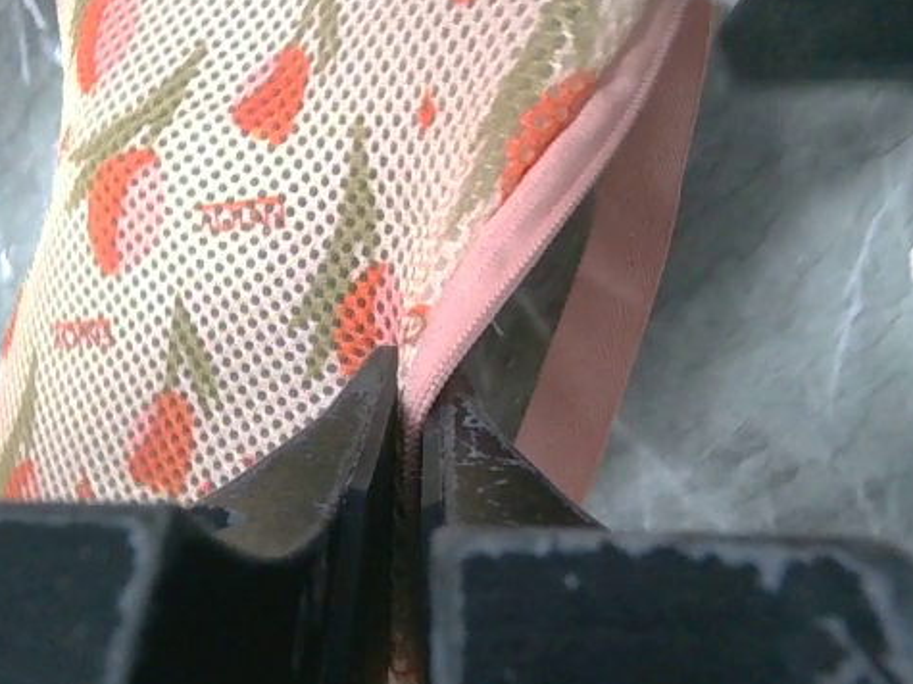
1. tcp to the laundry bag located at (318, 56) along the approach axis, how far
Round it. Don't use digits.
two inches
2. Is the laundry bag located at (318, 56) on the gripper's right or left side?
left
